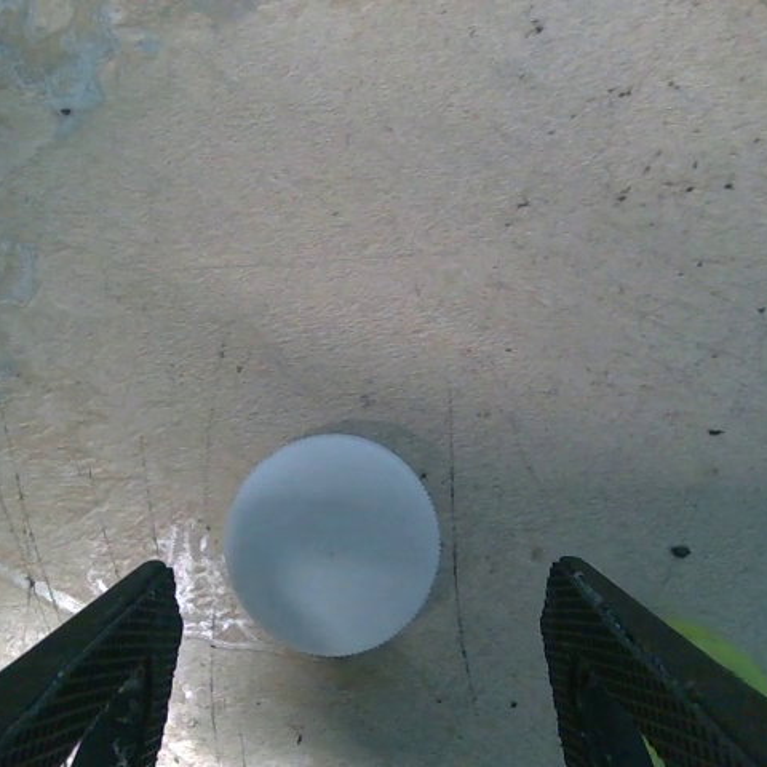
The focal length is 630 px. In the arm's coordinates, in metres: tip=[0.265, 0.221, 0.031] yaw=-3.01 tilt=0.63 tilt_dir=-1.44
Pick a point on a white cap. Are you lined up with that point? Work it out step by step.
White cap: at (331, 544)
Spot straight below the gripper: (362, 577)
Offset right in the image ≈ -0.005 m
Offset up in the image ≈ 0.006 m
Image right, in the arm's axes = (cos(yaw), sin(yaw)) = (cos(-3.01), sin(-3.01)) = (-0.991, -0.131)
Image up, in the arm's axes = (-sin(yaw), cos(yaw)) = (0.131, -0.991)
Move = offset right × image right + offset up × image up = -0.005 × (-0.991, -0.131) + 0.006 × (0.131, -0.991) = (0.006, -0.005) m
New position = tip + move = (0.265, 0.221) + (0.006, -0.005) = (0.271, 0.216) m
Length of the move = √(0.006² + (-0.005)²) = 0.008 m
Lined up (within 0.02 m)? 0.008 < 0.02, so yes
